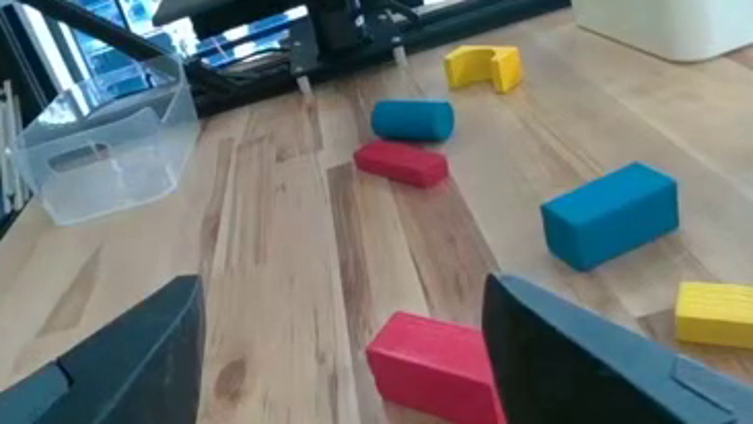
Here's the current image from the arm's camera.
Prompt: Suppose this picture is shown in a mirrored, selfie-style preview. Does the blue bar block at pixel (x=616, y=215) appear on the right or left side of the red block at pixel (x=428, y=361)? Return JSON.
Response: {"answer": "left"}

Prompt: Tearing strips off a print of this image starting at its top, which of the red block at pixel (x=428, y=361) or the blue bar block at pixel (x=616, y=215) is torn away first? Return JSON.
Response: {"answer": "the blue bar block"}

Prompt: If a robot asked for the leftmost of the red block at pixel (x=428, y=361) and the blue bar block at pixel (x=616, y=215) picked the red block at pixel (x=428, y=361), did it make a mistake? Return JSON.
Response: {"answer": "no"}

Prompt: If you scatter-plot the objects' pixel coordinates on matplotlib's default y-up axes without inverting them, which of the red block at pixel (x=428, y=361) or the blue bar block at pixel (x=616, y=215) is plotted lower? Return JSON.
Response: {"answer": "the blue bar block"}

